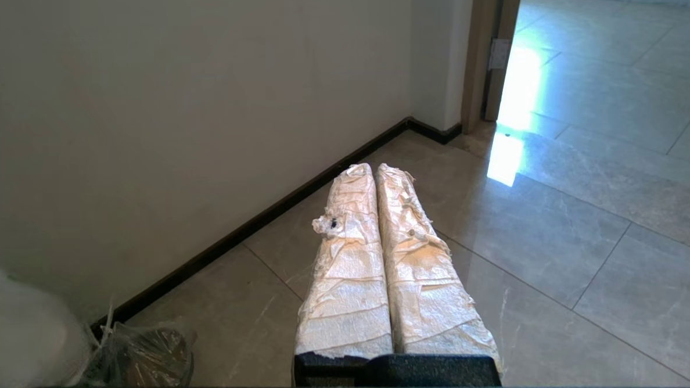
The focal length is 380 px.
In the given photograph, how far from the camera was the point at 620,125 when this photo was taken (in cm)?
135.3

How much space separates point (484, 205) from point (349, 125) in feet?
1.586

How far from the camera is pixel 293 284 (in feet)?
3.179

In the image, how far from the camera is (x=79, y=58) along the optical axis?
2.140 feet

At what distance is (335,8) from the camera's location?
38.76 inches

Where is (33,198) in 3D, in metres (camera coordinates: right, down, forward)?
(-0.585, 0.009, 0.692)

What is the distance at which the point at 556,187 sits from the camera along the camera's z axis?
1.140 metres

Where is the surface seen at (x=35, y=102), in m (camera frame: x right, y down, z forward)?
(-0.532, -0.157, 0.635)

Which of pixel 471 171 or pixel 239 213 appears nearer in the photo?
pixel 239 213

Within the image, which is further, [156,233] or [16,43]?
[156,233]

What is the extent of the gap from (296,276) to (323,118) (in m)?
0.469

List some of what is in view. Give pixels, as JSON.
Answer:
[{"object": "clear-lined dark container", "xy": [143, 355]}]

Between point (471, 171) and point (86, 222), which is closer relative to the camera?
point (86, 222)

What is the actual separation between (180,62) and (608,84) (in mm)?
1652

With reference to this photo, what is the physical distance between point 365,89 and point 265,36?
0.404 metres

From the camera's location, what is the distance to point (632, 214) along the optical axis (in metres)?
1.036

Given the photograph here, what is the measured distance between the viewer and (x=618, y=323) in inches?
31.86

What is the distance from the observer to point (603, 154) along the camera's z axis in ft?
4.062
